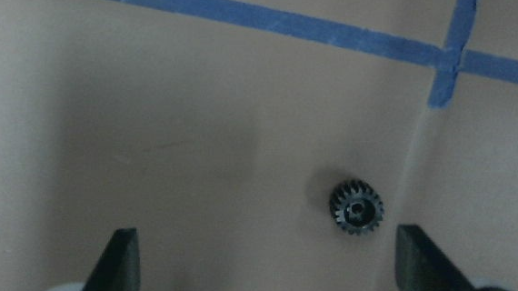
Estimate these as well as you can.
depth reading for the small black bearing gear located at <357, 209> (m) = 0.188
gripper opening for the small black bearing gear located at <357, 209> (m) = 0.024
